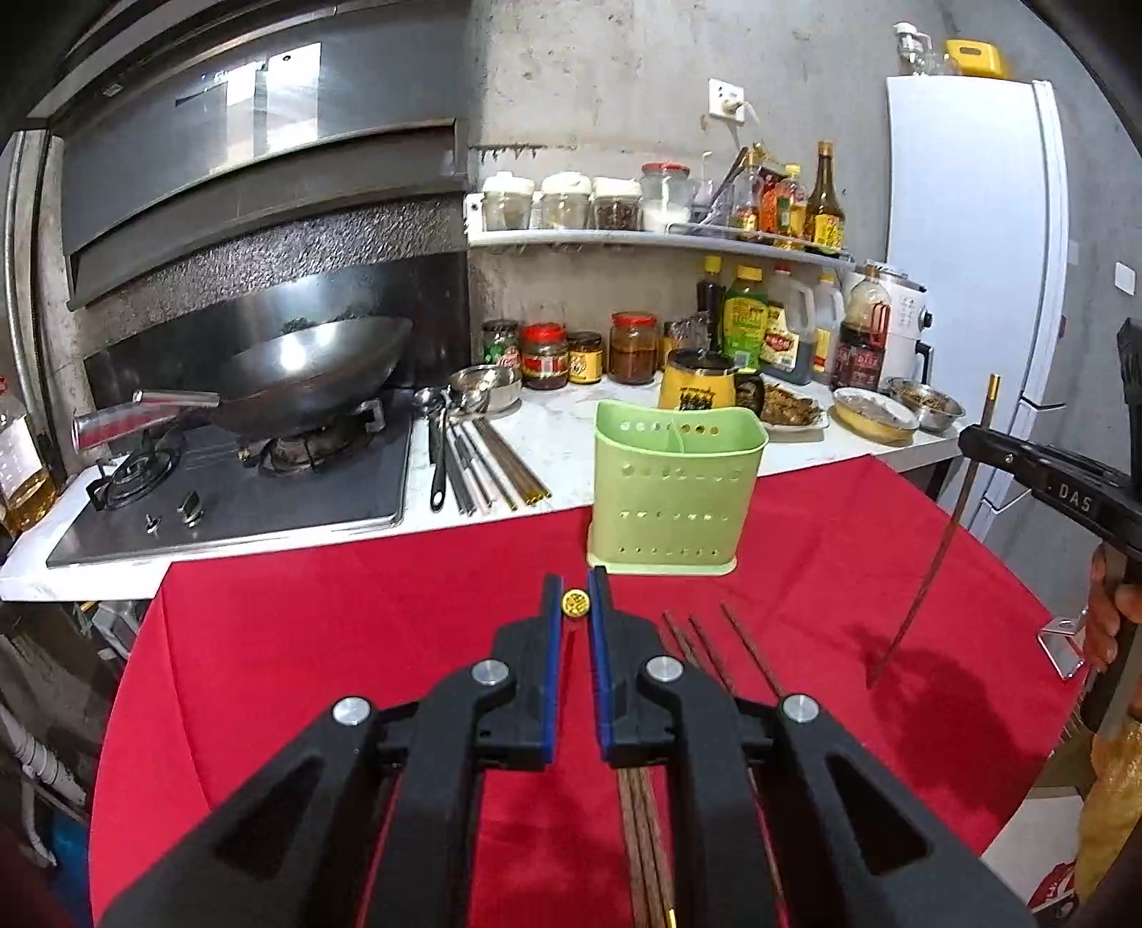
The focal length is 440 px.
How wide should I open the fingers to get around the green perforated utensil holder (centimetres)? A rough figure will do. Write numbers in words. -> thirteen centimetres
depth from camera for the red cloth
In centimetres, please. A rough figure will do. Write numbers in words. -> thirty-one centimetres
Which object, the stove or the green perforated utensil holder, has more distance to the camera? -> the stove
